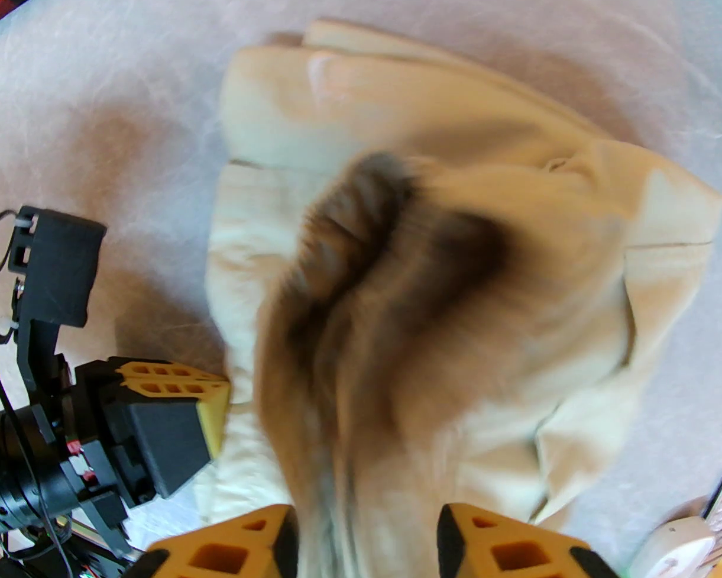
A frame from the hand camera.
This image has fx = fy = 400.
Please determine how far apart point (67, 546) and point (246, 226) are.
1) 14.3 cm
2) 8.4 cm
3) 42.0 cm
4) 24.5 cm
3

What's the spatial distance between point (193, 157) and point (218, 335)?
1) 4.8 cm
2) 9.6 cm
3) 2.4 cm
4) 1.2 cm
2

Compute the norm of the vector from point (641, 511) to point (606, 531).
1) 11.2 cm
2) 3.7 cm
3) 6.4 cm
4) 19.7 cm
2

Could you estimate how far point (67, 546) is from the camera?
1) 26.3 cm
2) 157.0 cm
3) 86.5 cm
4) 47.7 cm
1

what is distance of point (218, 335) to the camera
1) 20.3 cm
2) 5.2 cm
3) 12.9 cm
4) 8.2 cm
1

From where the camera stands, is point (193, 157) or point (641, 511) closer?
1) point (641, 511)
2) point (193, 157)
2

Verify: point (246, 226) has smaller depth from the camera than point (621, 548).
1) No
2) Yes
2

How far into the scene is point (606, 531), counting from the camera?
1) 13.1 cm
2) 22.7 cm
2

